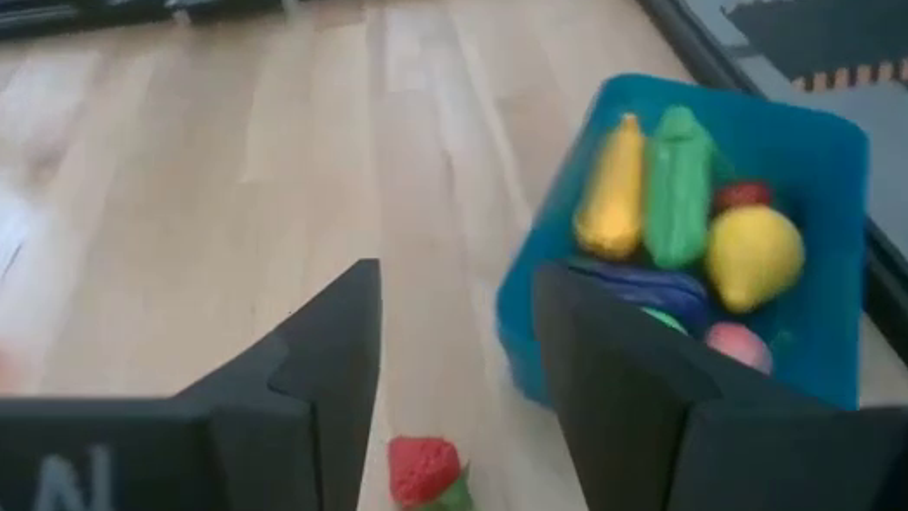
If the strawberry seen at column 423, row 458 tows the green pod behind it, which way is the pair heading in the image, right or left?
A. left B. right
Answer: A.
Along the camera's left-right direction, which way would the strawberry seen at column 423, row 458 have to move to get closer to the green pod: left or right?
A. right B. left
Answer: A.
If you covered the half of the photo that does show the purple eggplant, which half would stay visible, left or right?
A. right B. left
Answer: B.
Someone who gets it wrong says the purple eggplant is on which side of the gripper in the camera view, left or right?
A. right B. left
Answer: B.
